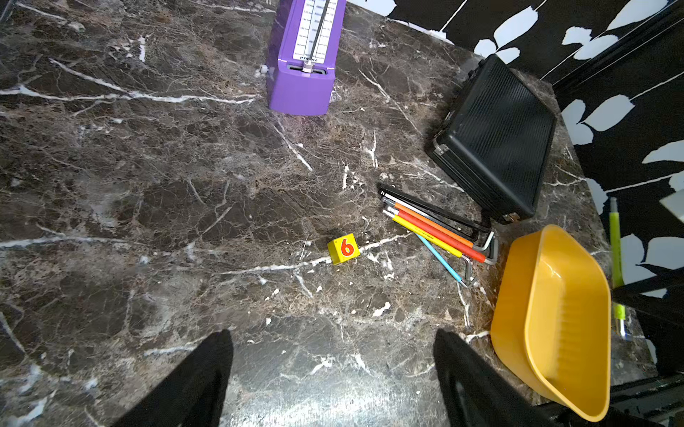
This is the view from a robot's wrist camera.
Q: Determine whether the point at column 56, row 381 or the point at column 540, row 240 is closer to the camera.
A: The point at column 56, row 381.
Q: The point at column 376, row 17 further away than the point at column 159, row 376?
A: Yes.
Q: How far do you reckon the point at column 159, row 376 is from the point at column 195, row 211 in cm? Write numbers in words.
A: Fifteen centimetres.
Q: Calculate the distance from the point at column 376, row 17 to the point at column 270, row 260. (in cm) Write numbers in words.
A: Fifty-two centimetres.
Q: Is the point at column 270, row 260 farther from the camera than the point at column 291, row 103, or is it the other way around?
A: The point at column 291, row 103.
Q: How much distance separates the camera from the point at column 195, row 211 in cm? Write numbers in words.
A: Twenty-eight centimetres.
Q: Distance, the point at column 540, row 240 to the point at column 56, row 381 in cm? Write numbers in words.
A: Fifty-nine centimetres.
